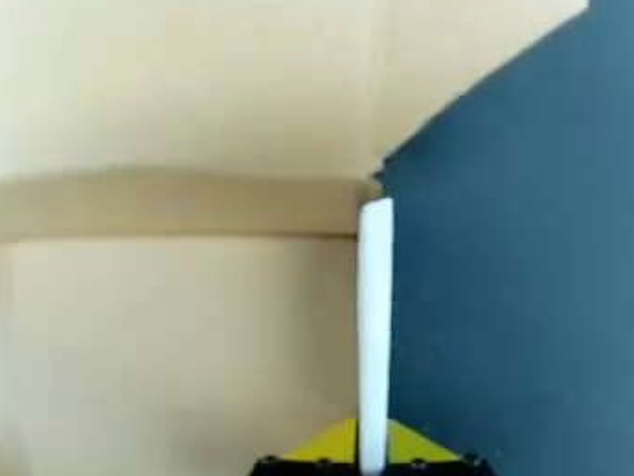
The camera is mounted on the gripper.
Depth-wise, the point at x=543, y=238 or the point at x=223, y=289: which comes first?
the point at x=223, y=289

How much distance separates the camera from the point at x=63, y=326?
11.4 centimeters

Need the closer of the point at x=302, y=306 and the point at x=563, y=21 to the camera.
the point at x=302, y=306

From where the camera stands, is the point at x=100, y=392 or the point at x=460, y=105 closer?
the point at x=100, y=392

